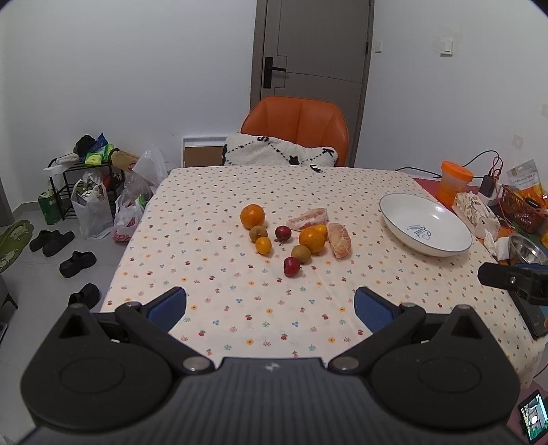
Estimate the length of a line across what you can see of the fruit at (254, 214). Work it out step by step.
Physical size ≈ 4.0 cm
Endpoints: (240, 219), (264, 212)
Apparent size = √((264 − 240)² + (219 − 212)²) = 25 px
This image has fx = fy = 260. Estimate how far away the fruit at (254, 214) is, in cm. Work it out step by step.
Depth = focal length × physical size / apparent size = 260 × 4.0 / 25 = 41.6 cm
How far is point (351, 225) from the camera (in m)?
0.452
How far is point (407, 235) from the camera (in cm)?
36.7
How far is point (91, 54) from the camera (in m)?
1.165
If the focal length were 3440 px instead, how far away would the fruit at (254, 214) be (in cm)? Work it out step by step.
Depth = focal length × physical size / apparent size = 3440 × 4.0 / 25 = 550.4 cm
